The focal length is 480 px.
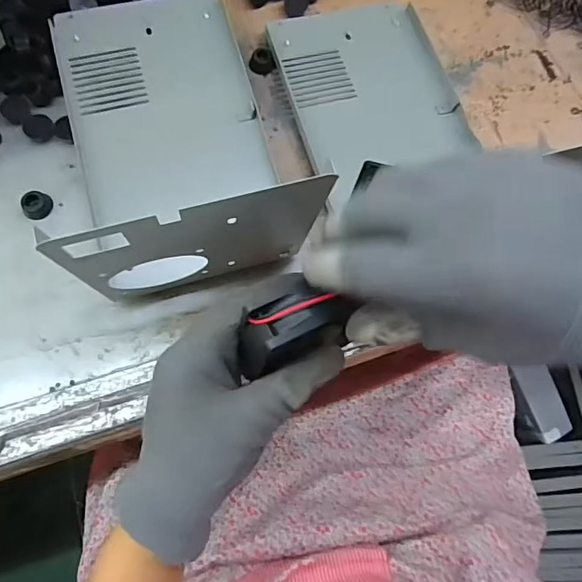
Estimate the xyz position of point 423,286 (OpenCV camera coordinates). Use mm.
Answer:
(45, -2, 166)

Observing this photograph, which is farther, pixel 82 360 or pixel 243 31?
pixel 243 31

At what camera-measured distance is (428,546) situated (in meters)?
0.428

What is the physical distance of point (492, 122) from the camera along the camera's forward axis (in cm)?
47.0

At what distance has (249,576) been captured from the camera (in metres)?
0.420

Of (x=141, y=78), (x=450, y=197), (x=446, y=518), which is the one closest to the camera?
(x=450, y=197)

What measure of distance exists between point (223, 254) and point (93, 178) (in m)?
0.128

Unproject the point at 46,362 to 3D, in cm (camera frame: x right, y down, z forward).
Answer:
(-18.9, 5.4, 36.5)

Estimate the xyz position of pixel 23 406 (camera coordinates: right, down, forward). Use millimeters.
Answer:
(-200, 85, 353)

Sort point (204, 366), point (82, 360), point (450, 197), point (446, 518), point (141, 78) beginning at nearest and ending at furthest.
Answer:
1. point (450, 197)
2. point (204, 366)
3. point (82, 360)
4. point (141, 78)
5. point (446, 518)

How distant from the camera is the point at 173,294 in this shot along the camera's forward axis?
382mm

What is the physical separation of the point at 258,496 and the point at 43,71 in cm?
44.7

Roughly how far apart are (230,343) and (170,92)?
0.274 meters

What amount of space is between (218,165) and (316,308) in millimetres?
227

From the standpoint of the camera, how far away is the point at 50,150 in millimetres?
417

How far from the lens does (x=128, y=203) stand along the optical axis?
37.4 centimetres

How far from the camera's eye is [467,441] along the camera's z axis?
50.0cm

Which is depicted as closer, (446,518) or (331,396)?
(446,518)

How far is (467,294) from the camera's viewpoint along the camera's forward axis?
0.160m

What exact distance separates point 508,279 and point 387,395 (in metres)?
0.408

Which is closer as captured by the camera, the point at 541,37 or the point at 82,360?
the point at 82,360

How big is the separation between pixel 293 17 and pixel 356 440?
449 millimetres

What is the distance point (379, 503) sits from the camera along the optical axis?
0.460 metres
